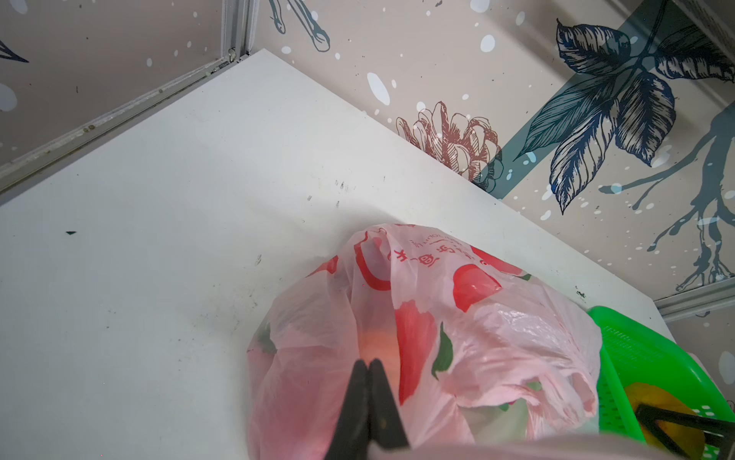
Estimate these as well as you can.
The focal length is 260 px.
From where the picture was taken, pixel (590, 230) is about 62.5 centimeters away.
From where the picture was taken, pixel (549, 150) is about 52.6 centimeters away.
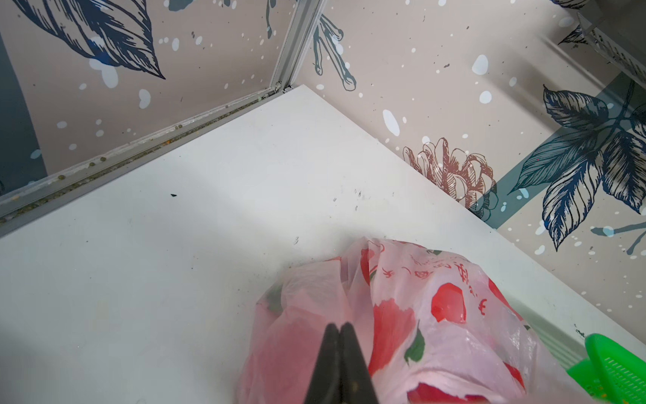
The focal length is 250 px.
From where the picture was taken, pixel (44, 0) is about 20.5 centimeters away.
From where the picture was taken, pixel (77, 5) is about 22.3 centimeters away.
